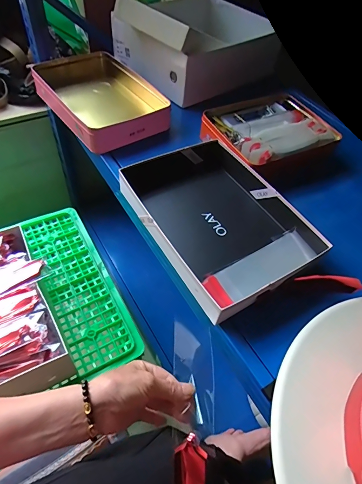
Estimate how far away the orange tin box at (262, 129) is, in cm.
69.1
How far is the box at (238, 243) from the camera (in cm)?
54.6
